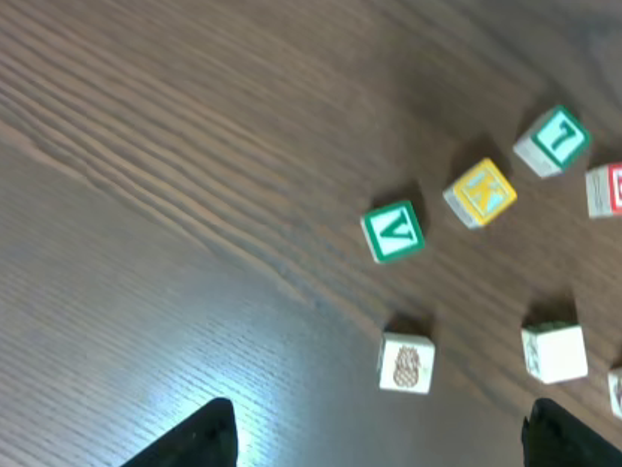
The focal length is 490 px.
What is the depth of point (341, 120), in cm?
31.9
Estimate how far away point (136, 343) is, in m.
0.308
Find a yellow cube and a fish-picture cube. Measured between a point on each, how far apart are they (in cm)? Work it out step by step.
Yellow cube: pixel (482, 195), depth ~ 29.6 cm
Fish-picture cube: pixel (550, 144), depth ~ 29.9 cm
Gap in the image plane ~ 5.4 cm
Depth gap = 29.9 - 29.6 = 0.3 cm
Total distance = sqrt(gap in the image plane**2 + depth gap**2) = sqrt(5.4**2 + 0.3**2) = 5.4 cm
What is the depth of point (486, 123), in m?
0.327
